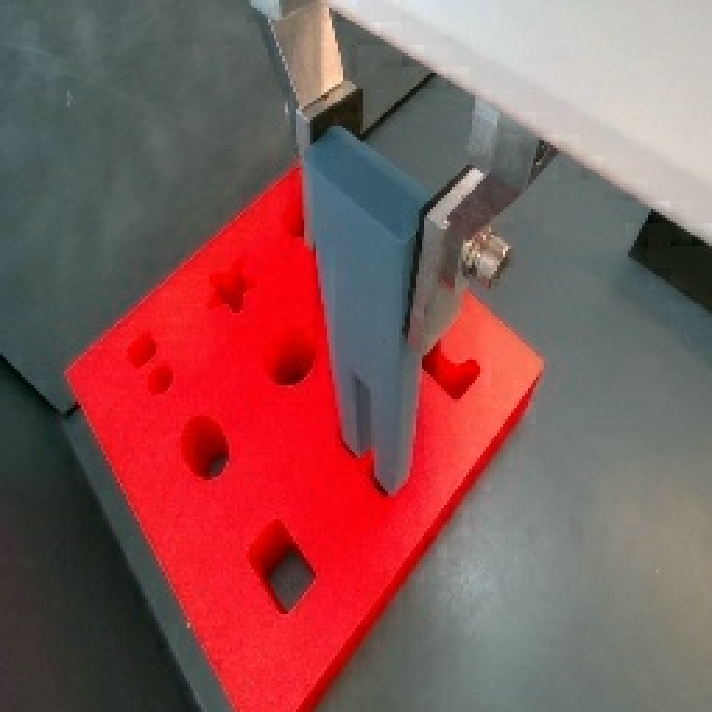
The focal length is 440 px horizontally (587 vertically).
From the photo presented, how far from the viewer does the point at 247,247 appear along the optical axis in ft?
1.078

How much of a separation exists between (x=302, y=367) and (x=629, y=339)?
249 millimetres

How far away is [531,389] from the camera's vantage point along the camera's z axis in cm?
28.2

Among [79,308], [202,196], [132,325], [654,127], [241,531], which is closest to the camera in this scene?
[654,127]

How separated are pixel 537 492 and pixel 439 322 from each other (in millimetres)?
202

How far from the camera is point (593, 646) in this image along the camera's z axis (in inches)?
10.00

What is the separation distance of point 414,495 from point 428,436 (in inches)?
1.12

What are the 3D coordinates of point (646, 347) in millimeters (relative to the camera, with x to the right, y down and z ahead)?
(219, -5, 331)

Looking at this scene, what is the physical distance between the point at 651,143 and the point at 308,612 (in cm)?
21.5

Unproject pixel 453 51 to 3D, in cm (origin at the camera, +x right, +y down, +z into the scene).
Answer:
(1.7, -4.0, 7.6)

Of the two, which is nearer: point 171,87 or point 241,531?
point 241,531

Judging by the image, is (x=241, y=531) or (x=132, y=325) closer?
(x=241, y=531)

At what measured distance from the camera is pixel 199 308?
1.012 ft

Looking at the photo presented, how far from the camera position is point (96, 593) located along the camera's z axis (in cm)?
24.9

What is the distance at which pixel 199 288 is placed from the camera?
0.315m

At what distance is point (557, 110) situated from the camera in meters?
0.069

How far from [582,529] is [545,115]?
0.265 meters

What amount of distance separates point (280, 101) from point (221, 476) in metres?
0.268

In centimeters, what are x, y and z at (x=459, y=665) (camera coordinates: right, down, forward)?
(6.0, 13.6, 25.4)

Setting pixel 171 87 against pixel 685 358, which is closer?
pixel 685 358

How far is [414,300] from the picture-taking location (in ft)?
0.410

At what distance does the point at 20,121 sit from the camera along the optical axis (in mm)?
309

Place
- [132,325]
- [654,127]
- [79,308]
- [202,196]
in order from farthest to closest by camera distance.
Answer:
[202,196]
[79,308]
[132,325]
[654,127]
